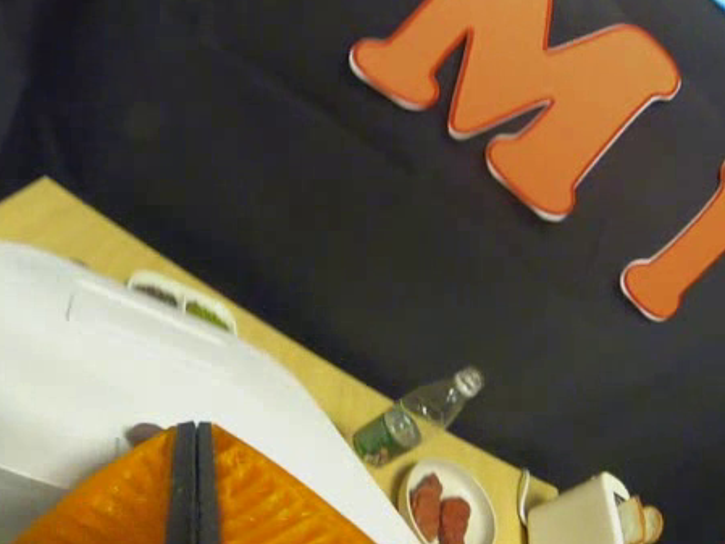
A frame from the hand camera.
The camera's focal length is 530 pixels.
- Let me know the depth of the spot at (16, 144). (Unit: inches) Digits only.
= 27
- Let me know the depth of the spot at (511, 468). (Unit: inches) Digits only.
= 34
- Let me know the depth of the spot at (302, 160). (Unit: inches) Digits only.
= 23
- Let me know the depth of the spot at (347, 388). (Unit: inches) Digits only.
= 29
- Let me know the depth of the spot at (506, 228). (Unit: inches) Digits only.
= 25
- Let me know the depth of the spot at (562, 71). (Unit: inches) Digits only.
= 21
